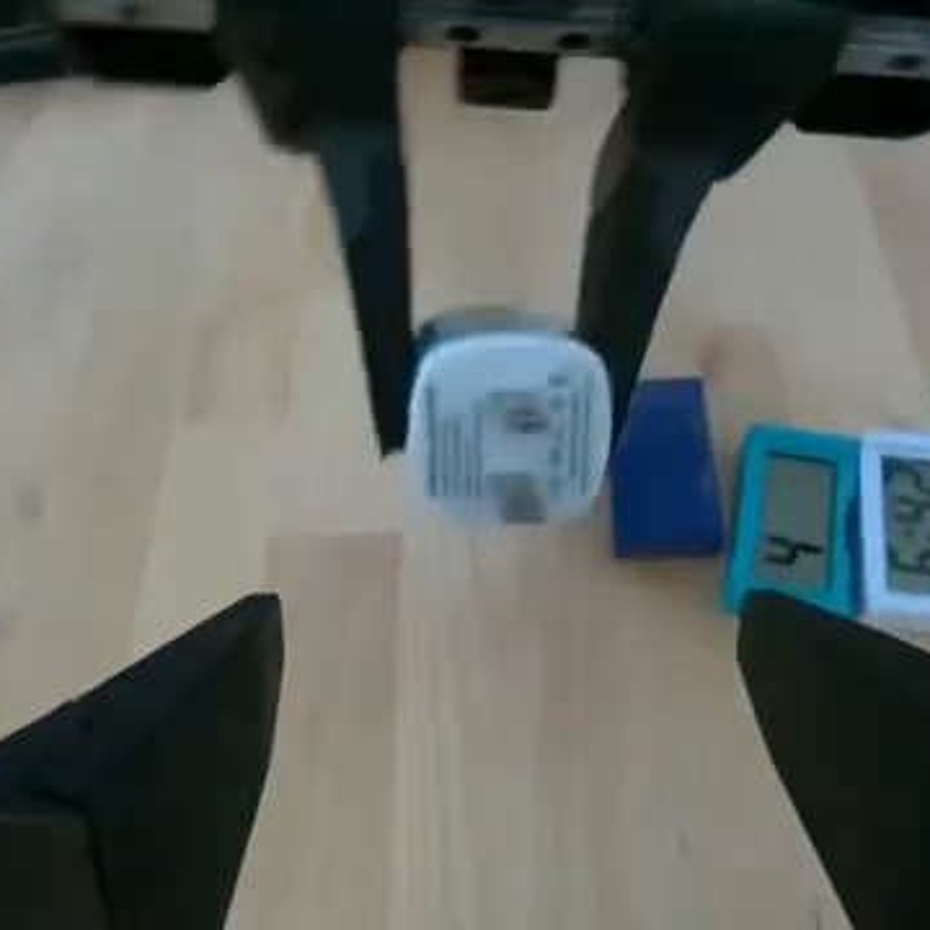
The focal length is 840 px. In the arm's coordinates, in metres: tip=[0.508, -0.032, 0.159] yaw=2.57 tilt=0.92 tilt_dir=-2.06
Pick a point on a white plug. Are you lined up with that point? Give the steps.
White plug: pixel (512, 391)
Where the gripper would land, going straight down: (531, 831)
Error right in the image ≈ 0.002 m
Error up in the image ≈ 0.032 m
Image right, in the arm's axes = (cos(yaw), sin(yaw)) = (cos(2.57), sin(2.57)) = (-0.841, 0.541)
Image up, in the arm's axes = (-sin(yaw), cos(yaw)) = (-0.541, -0.841)
Move = error right × image right + error up × image up = 0.002 × (-0.841, 0.541) + 0.032 × (-0.541, -0.841) = (-0.019, -0.026) m
Target = tip + move = (0.508, -0.032) + (-0.019, -0.026) = (0.489, -0.058) m
Distance to move = √((-0.019)² + (-0.026)²) = 0.032 m
Lined up (within 0.02 m)? 0.032 ≥ 0.02, so no
